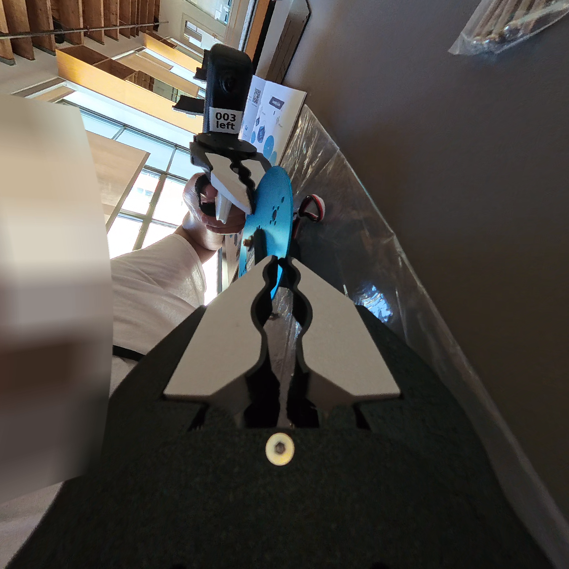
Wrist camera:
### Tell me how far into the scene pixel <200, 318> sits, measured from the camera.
Its depth is about 8.9 cm.

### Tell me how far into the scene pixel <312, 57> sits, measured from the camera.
Its depth is about 25.4 cm.

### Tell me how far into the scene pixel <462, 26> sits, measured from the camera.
Its depth is about 10.3 cm.

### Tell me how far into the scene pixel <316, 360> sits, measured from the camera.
Its depth is about 7.3 cm.

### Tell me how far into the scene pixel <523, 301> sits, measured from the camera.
Its depth is about 6.9 cm.

